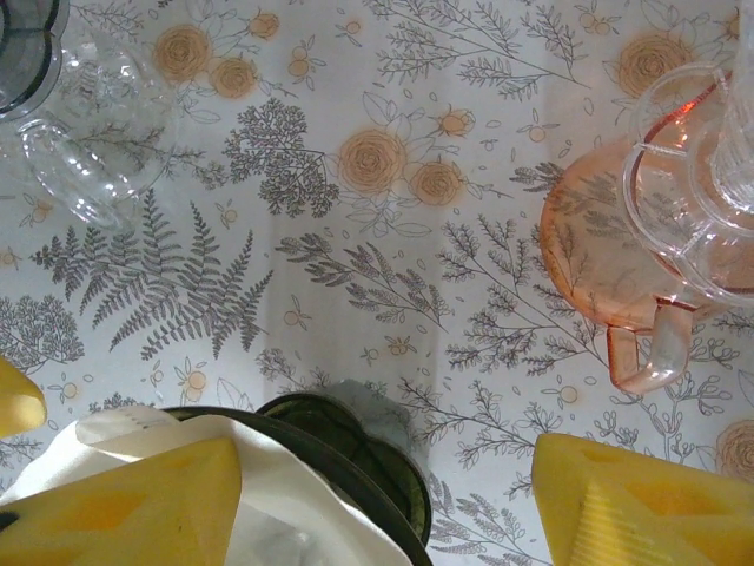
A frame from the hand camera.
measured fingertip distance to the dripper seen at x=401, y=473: 7.6 cm
